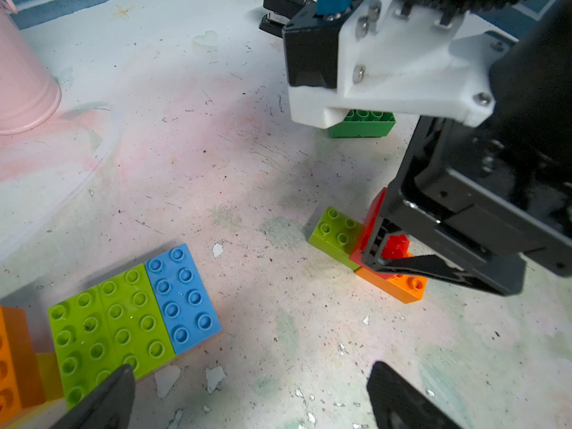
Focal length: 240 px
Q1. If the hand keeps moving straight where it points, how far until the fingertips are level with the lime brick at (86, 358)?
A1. 3.5 cm

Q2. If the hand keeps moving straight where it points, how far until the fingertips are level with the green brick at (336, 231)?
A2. 11.8 cm

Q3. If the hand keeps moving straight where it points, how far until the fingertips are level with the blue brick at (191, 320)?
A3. 5.2 cm

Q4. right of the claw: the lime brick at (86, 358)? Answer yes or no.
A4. no

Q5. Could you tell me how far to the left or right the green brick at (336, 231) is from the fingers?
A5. 7.2 cm right

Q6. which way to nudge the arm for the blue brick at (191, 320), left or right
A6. left

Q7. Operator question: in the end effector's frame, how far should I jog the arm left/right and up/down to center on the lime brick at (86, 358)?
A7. 10.0 cm left / 4.3 cm down

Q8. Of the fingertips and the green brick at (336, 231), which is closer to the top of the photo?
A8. the green brick at (336, 231)

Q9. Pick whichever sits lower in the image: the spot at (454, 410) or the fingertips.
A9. the spot at (454, 410)

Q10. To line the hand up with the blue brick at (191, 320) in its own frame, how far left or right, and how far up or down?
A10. 3.9 cm left / 3.2 cm down

